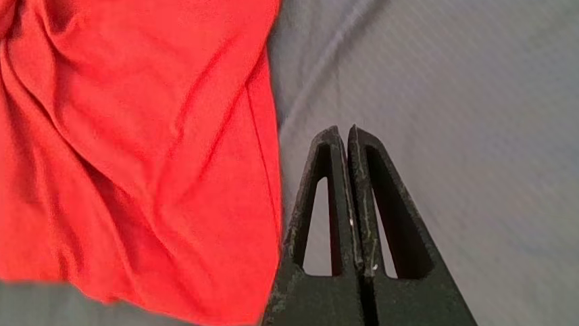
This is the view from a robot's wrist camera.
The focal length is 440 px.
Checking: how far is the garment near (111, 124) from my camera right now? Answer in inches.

14.9 inches

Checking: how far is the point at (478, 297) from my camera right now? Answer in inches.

10.5 inches

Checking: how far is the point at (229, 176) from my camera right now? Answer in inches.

12.9 inches

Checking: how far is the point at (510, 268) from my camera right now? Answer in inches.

10.3 inches

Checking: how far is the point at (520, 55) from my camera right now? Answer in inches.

10.4 inches

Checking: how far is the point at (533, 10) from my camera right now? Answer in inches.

10.3 inches

